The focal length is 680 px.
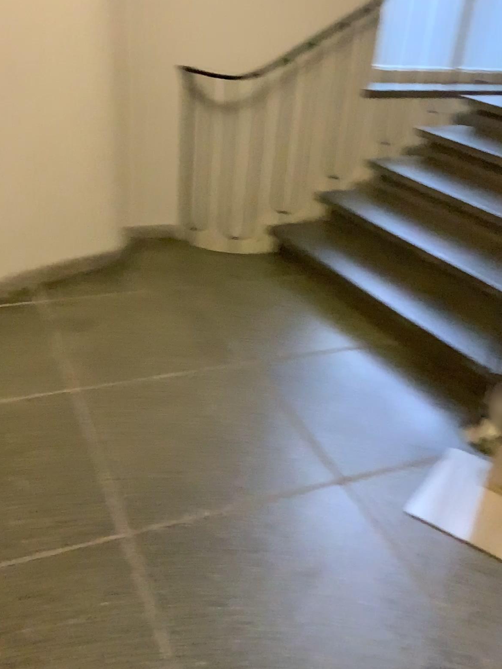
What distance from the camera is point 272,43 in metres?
3.57

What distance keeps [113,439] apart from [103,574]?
54 cm

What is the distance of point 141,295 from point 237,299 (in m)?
0.45

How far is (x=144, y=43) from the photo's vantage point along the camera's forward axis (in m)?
3.28

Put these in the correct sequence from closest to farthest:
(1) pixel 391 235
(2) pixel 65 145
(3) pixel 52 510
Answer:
(3) pixel 52 510 < (2) pixel 65 145 < (1) pixel 391 235

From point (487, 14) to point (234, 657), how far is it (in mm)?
3722

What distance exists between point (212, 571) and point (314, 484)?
468 mm

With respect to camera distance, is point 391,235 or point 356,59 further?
point 356,59

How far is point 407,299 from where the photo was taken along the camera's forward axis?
297 cm

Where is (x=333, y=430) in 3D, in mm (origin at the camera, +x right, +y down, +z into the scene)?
(285, 331, 2347)

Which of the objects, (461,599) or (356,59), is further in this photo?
(356,59)

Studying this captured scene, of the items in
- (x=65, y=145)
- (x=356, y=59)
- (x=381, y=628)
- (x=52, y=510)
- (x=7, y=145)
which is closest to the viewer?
(x=381, y=628)

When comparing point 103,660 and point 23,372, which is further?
point 23,372

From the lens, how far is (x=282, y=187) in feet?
13.1

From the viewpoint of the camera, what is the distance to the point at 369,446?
89.8 inches

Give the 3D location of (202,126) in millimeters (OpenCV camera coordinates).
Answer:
(-262, -1124, 3630)

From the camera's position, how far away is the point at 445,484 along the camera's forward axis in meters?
2.13

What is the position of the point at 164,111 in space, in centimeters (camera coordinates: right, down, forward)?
(-45, -116, 349)

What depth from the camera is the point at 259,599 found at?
1694 millimetres

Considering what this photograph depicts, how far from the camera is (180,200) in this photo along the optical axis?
12.3 feet

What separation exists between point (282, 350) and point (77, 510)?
3.82ft

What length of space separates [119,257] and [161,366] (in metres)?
1.06

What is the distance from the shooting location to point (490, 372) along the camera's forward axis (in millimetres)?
2540
